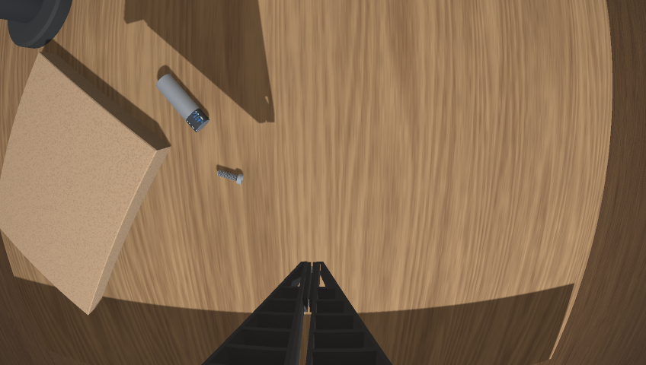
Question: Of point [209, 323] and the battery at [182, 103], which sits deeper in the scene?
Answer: point [209, 323]

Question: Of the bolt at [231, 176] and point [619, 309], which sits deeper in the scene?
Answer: point [619, 309]

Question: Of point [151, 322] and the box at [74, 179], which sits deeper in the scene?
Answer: point [151, 322]

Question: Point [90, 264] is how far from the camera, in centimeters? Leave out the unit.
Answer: 23.1

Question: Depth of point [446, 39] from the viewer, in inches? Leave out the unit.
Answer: 8.7

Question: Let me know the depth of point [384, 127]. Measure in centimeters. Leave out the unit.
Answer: 23.5

